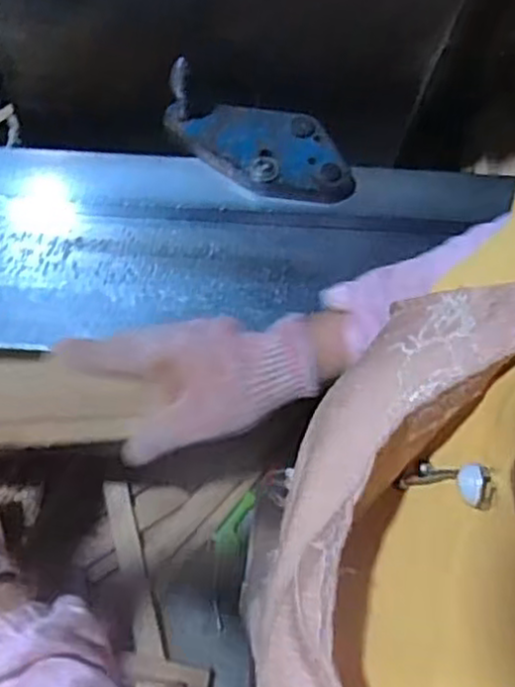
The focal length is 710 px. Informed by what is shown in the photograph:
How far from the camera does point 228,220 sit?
67.4 centimetres

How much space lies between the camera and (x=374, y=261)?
0.703 metres

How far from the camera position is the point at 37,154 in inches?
26.47

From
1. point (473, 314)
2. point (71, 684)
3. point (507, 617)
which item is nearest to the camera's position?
point (507, 617)

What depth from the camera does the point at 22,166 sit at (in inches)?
26.41

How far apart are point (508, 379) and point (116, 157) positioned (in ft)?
1.629

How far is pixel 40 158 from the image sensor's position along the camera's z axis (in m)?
0.672

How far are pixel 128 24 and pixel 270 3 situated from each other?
5.54 inches

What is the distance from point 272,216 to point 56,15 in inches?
11.15

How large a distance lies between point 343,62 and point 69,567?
94.0cm

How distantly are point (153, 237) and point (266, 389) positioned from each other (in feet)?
0.789

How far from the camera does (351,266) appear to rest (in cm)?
70.3

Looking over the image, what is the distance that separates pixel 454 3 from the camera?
23.73 inches

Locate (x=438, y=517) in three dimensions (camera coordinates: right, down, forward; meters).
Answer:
(0.066, 0.060, 0.283)

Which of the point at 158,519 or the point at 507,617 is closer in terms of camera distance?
the point at 507,617

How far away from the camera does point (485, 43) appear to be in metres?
0.991

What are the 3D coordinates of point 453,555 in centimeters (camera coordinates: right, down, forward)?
(6.7, 6.9, 26.9)

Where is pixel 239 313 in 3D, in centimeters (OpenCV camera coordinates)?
(-1.8, -3.2, 65.5)

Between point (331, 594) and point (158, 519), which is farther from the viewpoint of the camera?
point (158, 519)

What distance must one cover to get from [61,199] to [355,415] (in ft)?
1.434

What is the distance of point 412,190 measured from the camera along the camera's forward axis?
682 mm

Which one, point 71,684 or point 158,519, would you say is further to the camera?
point 158,519

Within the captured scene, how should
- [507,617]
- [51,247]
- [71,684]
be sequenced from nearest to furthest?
[507,617]
[71,684]
[51,247]
